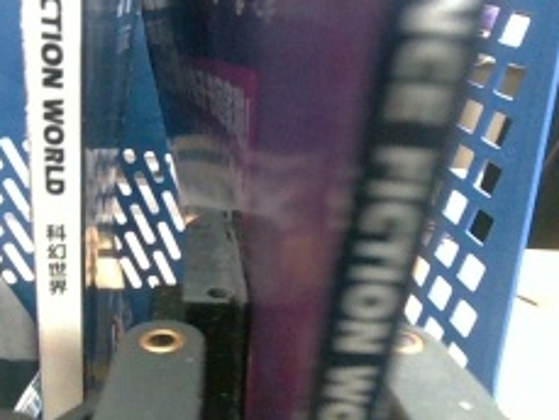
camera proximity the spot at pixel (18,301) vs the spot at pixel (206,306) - The spot at pixel (206,306).
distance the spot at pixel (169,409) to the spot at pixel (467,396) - 35 mm.
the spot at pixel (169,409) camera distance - 58 mm.
